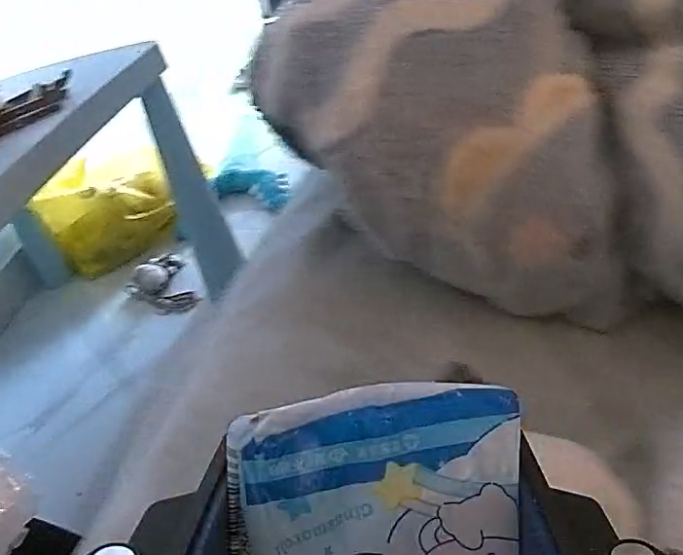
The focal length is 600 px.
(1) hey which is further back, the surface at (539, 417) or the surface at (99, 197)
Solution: In this photo, of the surface at (539, 417) and the surface at (99, 197), the more distant one is the surface at (99, 197).
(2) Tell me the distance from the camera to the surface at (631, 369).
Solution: The camera sees the surface at (631, 369) at a depth of 24.1 cm.
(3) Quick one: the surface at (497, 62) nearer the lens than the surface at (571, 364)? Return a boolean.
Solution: True
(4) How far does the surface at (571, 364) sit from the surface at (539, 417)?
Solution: The vector from the surface at (539, 417) to the surface at (571, 364) has a length of 3.4 cm.
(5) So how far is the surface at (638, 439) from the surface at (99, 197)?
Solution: distance from the surface at (638, 439) to the surface at (99, 197) is roughly 111.6 cm
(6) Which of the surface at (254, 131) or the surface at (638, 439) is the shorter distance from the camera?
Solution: When the surface at (254, 131) and the surface at (638, 439) are compared by distance to the camera, the closer is the surface at (638, 439).
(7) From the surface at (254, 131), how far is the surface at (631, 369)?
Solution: A string stretched from the surface at (254, 131) to the surface at (631, 369) would measure 141.8 cm.
